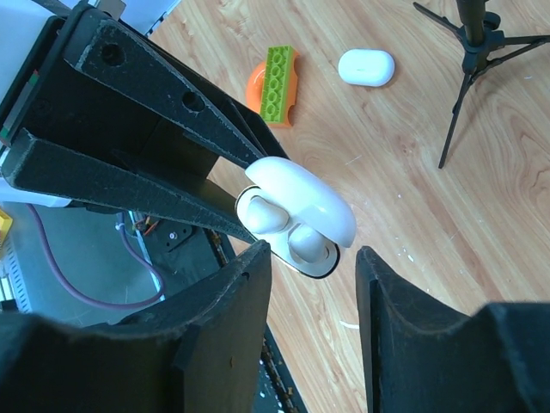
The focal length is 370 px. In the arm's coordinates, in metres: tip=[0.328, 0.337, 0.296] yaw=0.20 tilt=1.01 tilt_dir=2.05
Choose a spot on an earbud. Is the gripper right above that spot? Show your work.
Earbud: pixel (265, 217)
Going straight down, the gripper lands at: (321, 248)
Gap right in the picture ≈ -0.019 m
Gap up in the picture ≈ 0.012 m
Picture right, in the arm's axes = (cos(yaw), sin(yaw)) = (cos(0.20), sin(0.20)) = (0.980, 0.199)
Picture up, in the arm's axes = (-sin(yaw), cos(yaw)) = (-0.199, 0.980)
Move = gap right · picture right + gap up · picture up = -0.019 · (0.980, 0.199) + 0.012 · (-0.199, 0.980) = (-0.021, 0.008) m
Goal = tip + move = (0.328, 0.337) + (-0.021, 0.008) = (0.307, 0.345) m
Length of the move = √((-0.021)² + 0.008²) = 0.022 m
Lined up (within 0.02 m)? 0.022 ≥ 0.02, so no
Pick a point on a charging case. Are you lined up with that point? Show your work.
Charging case: pixel (289, 187)
Going straight down, the gripper lands at: (321, 248)
Gap right in the picture ≈ -0.003 m
Gap up in the picture ≈ 0.023 m
Picture right, in the arm's axes = (cos(yaw), sin(yaw)) = (cos(0.20), sin(0.20)) = (0.980, 0.199)
Picture up, in the arm's axes = (-sin(yaw), cos(yaw)) = (-0.199, 0.980)
Move = gap right · picture right + gap up · picture up = -0.003 · (0.980, 0.199) + 0.023 · (-0.199, 0.980) = (-0.008, 0.022) m
Goal = tip + move = (0.328, 0.337) + (-0.008, 0.022) = (0.320, 0.359) m
Length of the move = √((-0.008)² + 0.022²) = 0.023 m
Lined up (within 0.02 m)? 0.023 ≥ 0.02, so no
